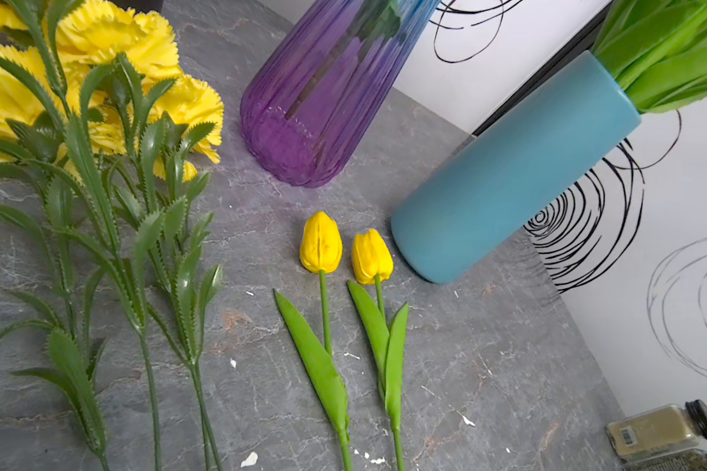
Which is farther from the spot the photo was taken from, the green stem at 342,436 or the blue vase at 516,167?
the blue vase
how wide would u say the blue vase at 516,167 is
No need to be exact.
around 0.08 meters
